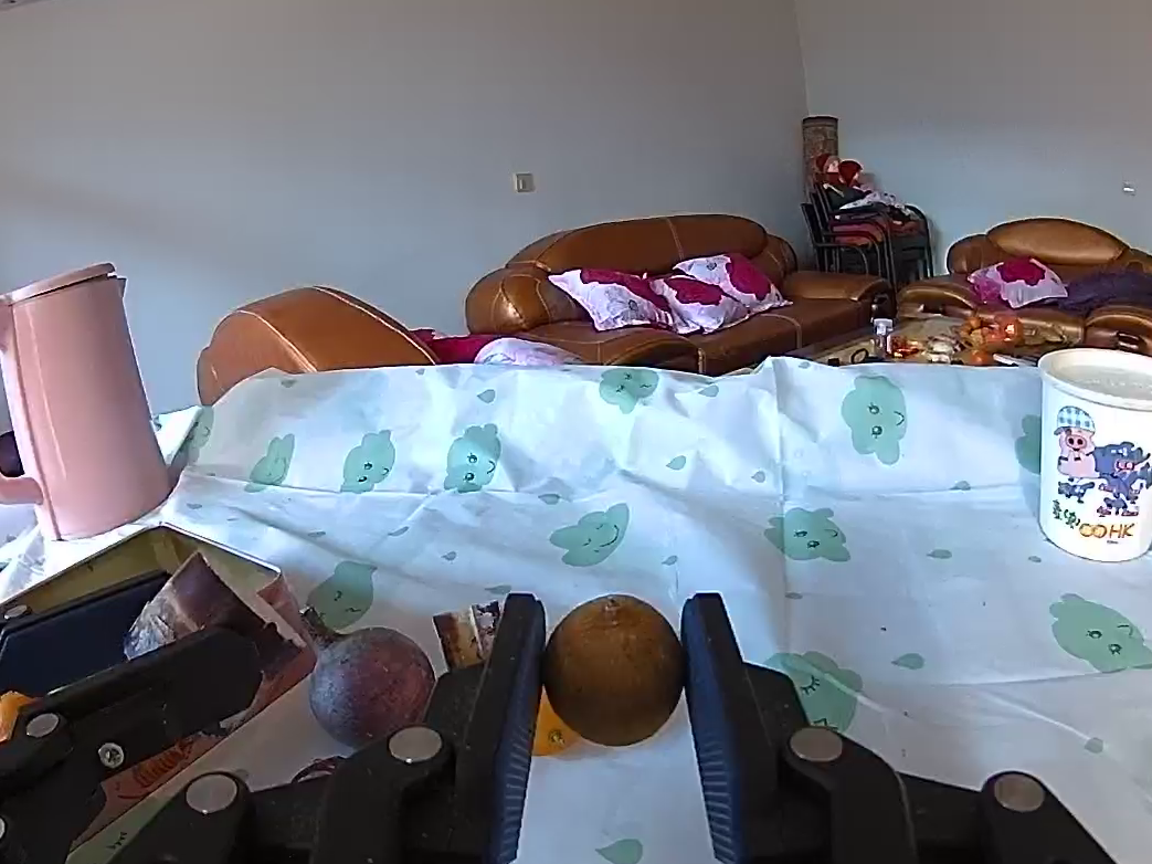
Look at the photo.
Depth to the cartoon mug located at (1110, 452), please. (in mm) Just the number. 269
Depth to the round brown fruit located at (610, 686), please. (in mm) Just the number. 108
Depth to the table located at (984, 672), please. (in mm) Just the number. 233
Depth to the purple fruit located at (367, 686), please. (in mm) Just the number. 215
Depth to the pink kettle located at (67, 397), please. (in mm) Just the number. 419
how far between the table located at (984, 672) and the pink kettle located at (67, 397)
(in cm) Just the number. 63.0
